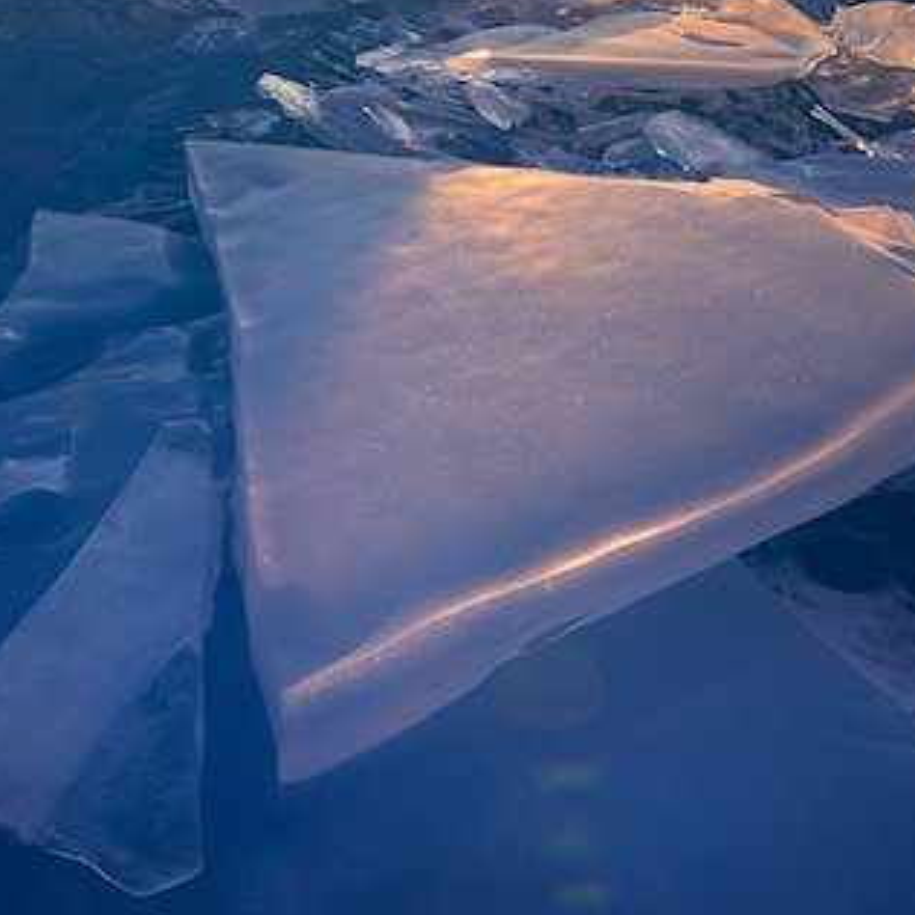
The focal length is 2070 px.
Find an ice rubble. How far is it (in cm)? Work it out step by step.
Pixel: (102, 687)
Endpoints: (50, 849), (201, 432)
Apparent size = sqrt((201 - 50)^2 + (849 - 432)^2) = 443 px
Real size ≈ 43.0 cm
Depth = focal length * real size / apparent size = 2070 * 43.0 / 443 = 200.9 cm
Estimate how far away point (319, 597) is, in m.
1.915
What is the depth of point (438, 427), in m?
2.143
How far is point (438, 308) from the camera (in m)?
2.381
